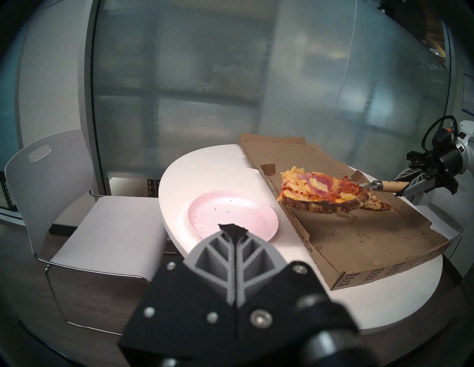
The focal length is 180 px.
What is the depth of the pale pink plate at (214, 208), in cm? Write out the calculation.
True size ≈ 19.2 cm
Edges: (188, 213), (277, 217)
Size in pixels = √((277 - 188)² + (217 - 213)²) = 89 px
Distance = focal length · true size / size in pixels = 180 · 19.2 / 89 = 38.8 cm
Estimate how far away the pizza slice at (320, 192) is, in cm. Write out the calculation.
True size ≈ 14.5 cm
Edges: (281, 185), (366, 202)
Size in pixels = √((366 - 281)² + (202 - 185)²) = 87 px
Distance = focal length · true size / size in pixels = 180 · 14.5 / 87 = 30.0 cm
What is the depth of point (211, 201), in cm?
42.6
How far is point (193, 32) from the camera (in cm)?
75.3
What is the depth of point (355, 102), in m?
1.010
